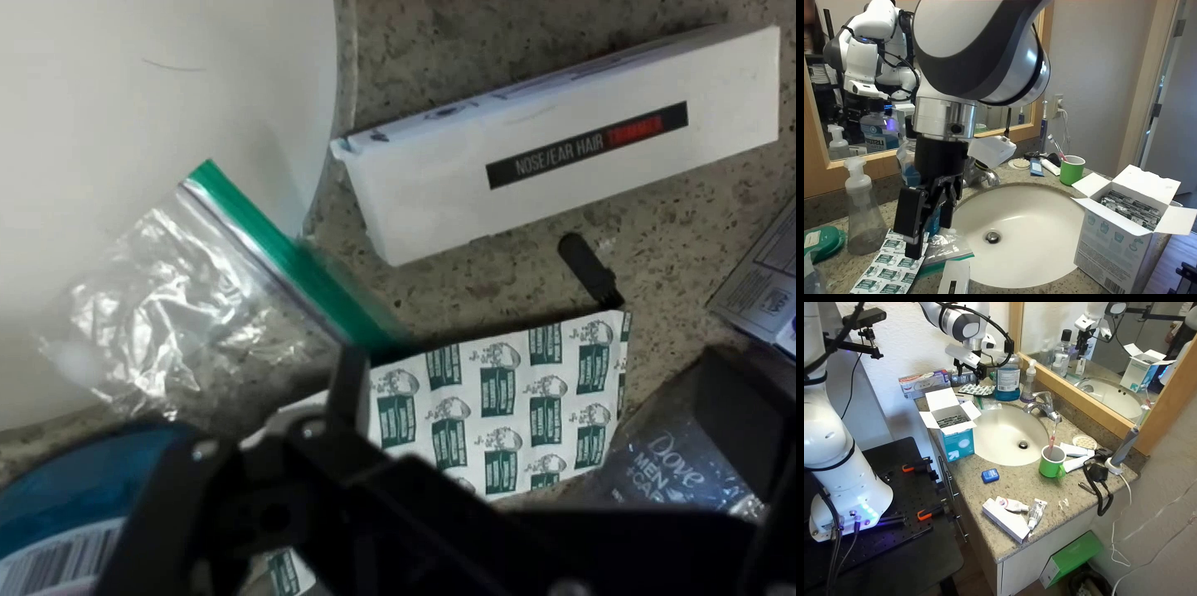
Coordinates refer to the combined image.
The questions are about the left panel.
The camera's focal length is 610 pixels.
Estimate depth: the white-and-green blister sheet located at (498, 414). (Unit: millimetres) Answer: ~284 mm
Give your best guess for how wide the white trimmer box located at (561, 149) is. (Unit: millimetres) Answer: ~46 mm
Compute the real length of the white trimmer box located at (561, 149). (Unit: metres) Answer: ~0.157 m
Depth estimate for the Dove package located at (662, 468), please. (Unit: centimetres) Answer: ~29.4 cm
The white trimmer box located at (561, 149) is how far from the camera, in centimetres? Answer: ~20.6 cm
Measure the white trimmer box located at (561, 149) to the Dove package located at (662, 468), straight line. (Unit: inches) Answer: ~6.8 in
